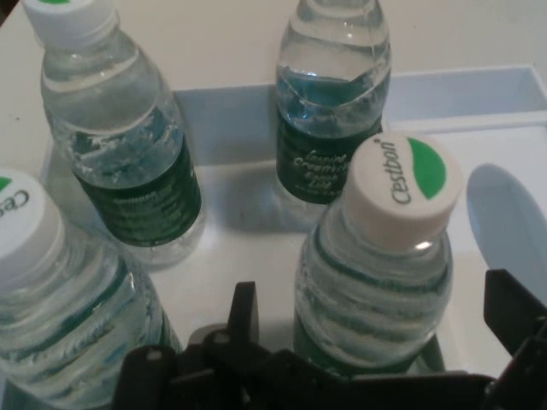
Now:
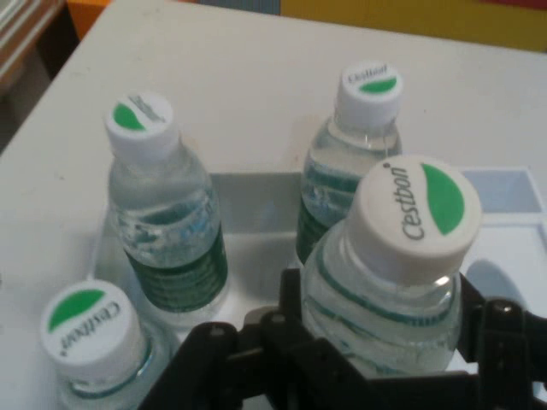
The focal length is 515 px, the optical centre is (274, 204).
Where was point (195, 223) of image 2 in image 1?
[149, 130]
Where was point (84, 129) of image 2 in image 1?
[38, 65]
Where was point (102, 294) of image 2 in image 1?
[8, 181]
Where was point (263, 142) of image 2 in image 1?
[238, 68]
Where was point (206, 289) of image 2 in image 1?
[175, 217]
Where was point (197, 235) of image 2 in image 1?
[154, 146]
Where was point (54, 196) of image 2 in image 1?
[8, 136]
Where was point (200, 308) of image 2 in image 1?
[171, 241]
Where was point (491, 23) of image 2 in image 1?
out of view
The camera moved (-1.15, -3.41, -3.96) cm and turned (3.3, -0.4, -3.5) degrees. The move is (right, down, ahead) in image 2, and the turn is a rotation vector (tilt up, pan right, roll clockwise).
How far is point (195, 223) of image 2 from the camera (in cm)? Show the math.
In image 1: (149, 130)
Lens distortion: small
With the camera's turn undone = (149, 130) rotated by (-3.3, 0.4, 3.5) degrees = (157, 153)
Shift in y = 153 - 223 = -70 px
Pixels from centre = 153 - 204 = -51 px
Depth = (focal length * move down - pixels from centre * move ahead) / shift = (515 * (-3.41) - (-51) * (-3.96)) / (-70) = (-1756.15 - 201.96) / (-70) = -1958.11 / (-70) = 28.0 cm
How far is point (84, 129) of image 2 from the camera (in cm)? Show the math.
In image 1: (38, 65)
Lens distortion: small
With the camera's turn undone = (38, 65) rotated by (-3.3, 0.4, 3.5) degrees = (54, 83)
Shift in y = 83 - 129 = -46 px
Pixels from centre = 83 - 204 = -121 px
Depth = (focal length * move down - pixels from centre * move ahead) / shift = (515 * (-3.41) - (-121) * (-3.96)) / (-46) = (-1756.15 - 479.16) / (-46) = -2235.31 / (-46) = 48.6 cm
